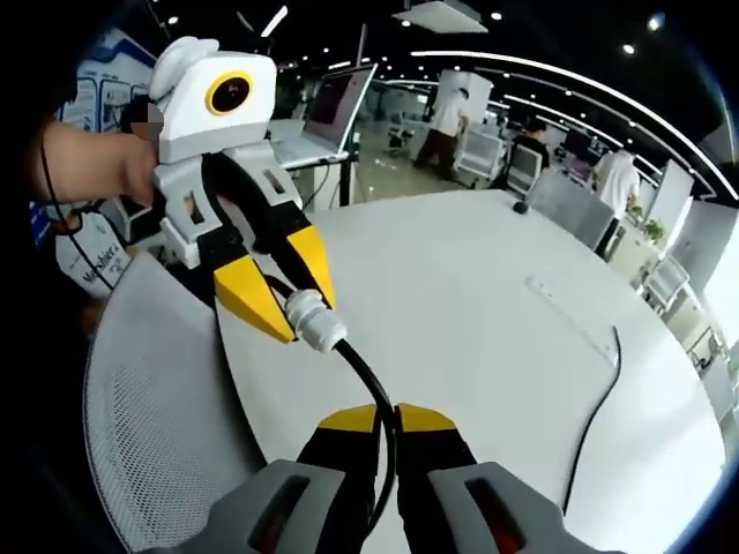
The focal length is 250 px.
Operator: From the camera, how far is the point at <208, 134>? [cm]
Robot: 9.4
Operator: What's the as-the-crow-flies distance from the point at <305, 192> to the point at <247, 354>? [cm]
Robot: 208.9
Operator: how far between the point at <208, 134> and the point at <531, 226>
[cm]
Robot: 92.7
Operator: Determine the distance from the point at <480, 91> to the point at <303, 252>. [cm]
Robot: 589.7
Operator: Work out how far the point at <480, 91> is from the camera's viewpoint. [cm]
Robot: 364.9
